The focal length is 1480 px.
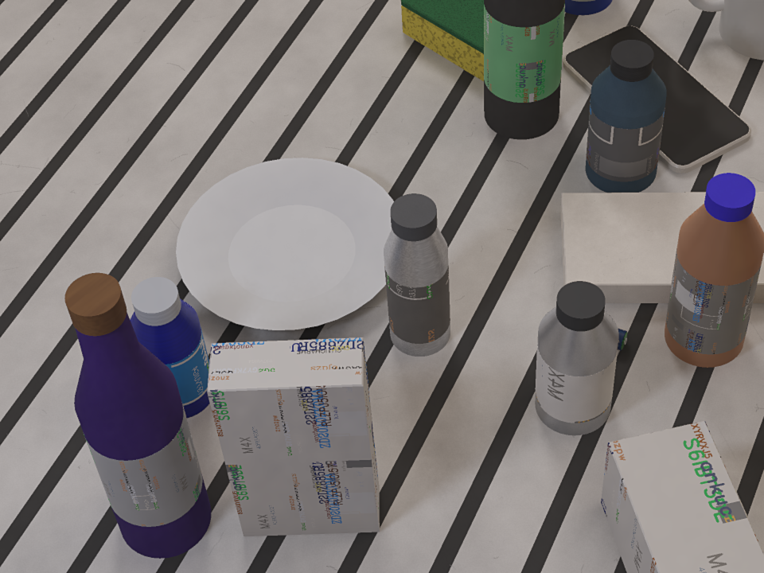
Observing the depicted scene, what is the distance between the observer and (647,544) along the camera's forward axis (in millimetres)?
853

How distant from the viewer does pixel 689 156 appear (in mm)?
1133

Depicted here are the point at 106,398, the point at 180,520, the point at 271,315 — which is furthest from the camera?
the point at 271,315

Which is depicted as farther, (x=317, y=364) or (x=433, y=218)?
(x=433, y=218)

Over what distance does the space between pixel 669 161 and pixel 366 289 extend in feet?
0.858

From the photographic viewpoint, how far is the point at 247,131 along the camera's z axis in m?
1.188

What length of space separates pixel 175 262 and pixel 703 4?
479mm

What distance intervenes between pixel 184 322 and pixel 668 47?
503mm

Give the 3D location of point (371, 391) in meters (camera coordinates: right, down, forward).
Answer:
(-0.007, 0.072, 1.019)

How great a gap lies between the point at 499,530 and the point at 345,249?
0.259 metres

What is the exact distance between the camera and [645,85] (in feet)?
3.456

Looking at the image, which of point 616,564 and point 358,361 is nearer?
point 358,361

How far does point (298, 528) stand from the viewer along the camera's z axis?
0.944m

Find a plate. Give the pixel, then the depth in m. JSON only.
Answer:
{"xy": [286, 243], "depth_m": 1.104}

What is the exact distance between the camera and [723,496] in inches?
34.24

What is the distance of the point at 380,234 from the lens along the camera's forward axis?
1.094 m

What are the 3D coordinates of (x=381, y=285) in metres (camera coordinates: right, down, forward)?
(0.000, -0.001, 1.056)

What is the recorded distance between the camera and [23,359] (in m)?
1.054
